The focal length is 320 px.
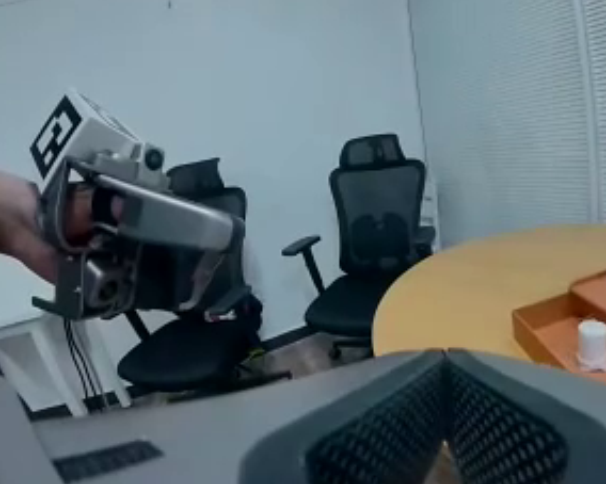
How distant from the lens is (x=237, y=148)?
182.7 cm

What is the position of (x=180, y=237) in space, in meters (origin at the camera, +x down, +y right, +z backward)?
(-0.002, -0.074, -0.208)

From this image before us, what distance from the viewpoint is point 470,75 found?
1299 mm

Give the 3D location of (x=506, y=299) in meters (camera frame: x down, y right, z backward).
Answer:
(0.132, 0.397, -0.564)

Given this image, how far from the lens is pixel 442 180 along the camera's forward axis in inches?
67.67

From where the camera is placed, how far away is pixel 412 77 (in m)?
1.73

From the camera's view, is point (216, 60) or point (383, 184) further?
point (216, 60)

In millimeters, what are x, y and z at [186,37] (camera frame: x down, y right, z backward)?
(-1048, -710, -1664)

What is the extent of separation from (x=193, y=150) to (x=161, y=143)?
0.556ft

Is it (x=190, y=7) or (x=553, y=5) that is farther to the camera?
(x=190, y=7)

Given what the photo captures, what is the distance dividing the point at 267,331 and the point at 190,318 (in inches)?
20.91

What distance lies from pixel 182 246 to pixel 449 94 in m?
1.70

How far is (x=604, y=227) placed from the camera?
28.42 inches

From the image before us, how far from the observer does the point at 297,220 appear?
1.96 m

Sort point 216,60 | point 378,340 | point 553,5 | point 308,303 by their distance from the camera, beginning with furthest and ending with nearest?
point 308,303, point 216,60, point 553,5, point 378,340

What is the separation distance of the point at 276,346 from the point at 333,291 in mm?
697

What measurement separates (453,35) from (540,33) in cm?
55.1

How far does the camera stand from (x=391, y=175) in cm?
154.9

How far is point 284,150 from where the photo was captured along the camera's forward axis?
187.2cm

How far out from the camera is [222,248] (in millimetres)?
215

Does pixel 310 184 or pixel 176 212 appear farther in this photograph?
pixel 310 184

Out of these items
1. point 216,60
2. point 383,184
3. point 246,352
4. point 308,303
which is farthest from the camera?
point 308,303

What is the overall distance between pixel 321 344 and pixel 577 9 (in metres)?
2.13
